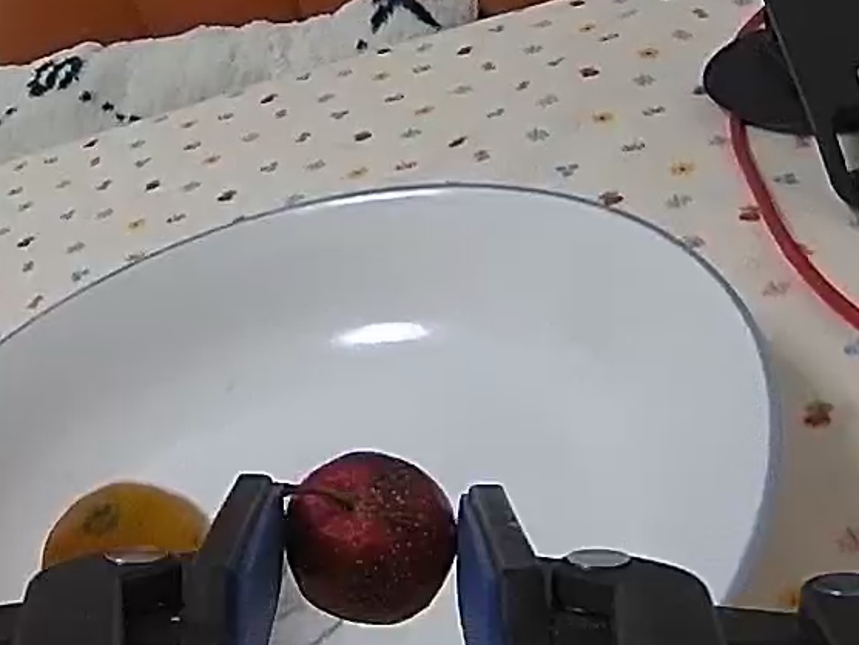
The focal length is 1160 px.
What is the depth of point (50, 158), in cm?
52.0
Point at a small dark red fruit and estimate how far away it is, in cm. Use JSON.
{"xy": [375, 531], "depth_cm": 12.6}
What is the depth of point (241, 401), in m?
0.29
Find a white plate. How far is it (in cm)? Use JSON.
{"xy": [668, 292], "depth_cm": 23.5}
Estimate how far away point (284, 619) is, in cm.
22.8
